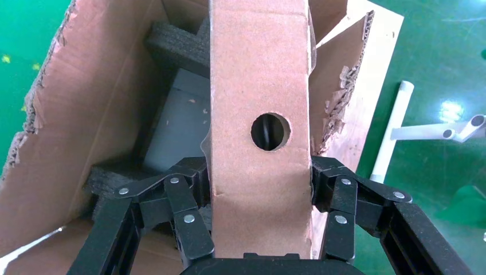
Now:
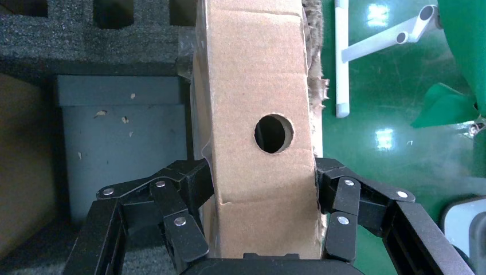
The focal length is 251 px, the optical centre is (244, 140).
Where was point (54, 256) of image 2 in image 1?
[132, 176]
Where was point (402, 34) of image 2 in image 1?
[449, 131]
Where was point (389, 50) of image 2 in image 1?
[441, 144]
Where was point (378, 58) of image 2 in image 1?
[428, 148]
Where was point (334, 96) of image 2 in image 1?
[372, 165]
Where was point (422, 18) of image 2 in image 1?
[473, 124]
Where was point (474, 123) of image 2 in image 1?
out of view
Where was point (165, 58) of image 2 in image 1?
hidden
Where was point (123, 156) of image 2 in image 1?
[193, 135]
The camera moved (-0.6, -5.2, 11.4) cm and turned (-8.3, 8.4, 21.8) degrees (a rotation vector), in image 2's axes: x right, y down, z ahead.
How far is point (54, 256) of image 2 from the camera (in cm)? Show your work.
Match in image 1: (132, 176)
Lens distortion: small
Corrected for the turn = (132, 176) rotated by (8.3, -8.4, -21.8) degrees = (105, 190)
Disparity in y = 190 − 256 = -66 px
Pixels from centre = 190 − 140 = 50 px
Depth = (focal length × move down − pixels from centre × move ahead) / disparity = (251 × (-5.2) − 50 × 11.4) / (-66) = (-1305.2 − 570) / (-66) = -1875.2 / (-66) = 28.4 cm
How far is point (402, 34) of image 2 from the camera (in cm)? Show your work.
Match in image 1: (449, 131)
Lens distortion: small
Corrected for the turn = (449, 131) rotated by (8.3, -8.4, -21.8) degrees = (378, 33)
Disparity in x = 378 − 402 = -24 px
Pixels from centre = 378 − 244 = 134 px
Depth = (focal length × move right − pixels from centre × move ahead) / disparity = (251 × (-0.6) − 134 × 11.4) / (-24) = (-150.6 − 1527.6) / (-24) = -1678.2 / (-24) = 69.9 cm
